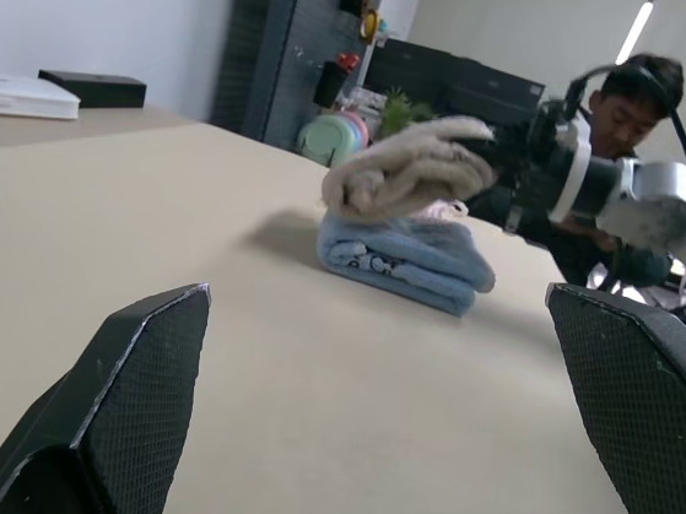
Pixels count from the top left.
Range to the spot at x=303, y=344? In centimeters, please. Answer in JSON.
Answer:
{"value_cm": 28.6}
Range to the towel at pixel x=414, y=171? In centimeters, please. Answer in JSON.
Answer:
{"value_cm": 37.6}
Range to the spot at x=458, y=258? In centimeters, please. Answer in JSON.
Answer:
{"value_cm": 40.3}
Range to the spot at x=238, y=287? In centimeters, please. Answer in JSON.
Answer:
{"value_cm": 32.8}
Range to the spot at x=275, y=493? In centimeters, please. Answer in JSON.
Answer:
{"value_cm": 18.2}
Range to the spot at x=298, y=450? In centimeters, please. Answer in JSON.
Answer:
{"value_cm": 20.6}
